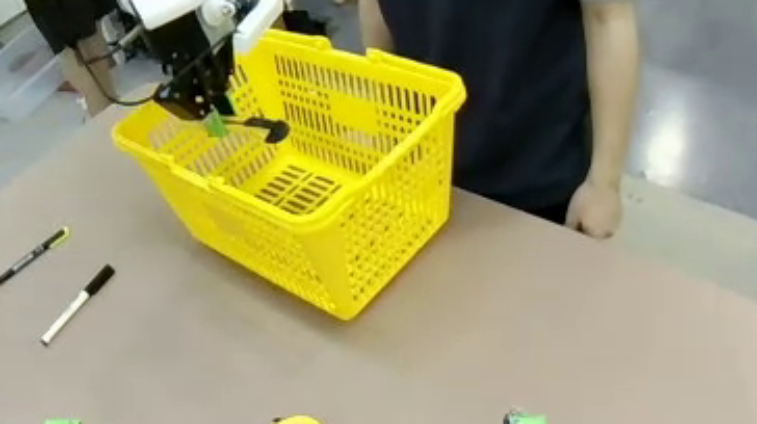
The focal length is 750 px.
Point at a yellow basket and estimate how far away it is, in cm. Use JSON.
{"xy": [327, 213], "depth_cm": 66.6}
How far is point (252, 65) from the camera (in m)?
0.97
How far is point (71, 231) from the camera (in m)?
1.07
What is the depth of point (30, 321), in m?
0.95
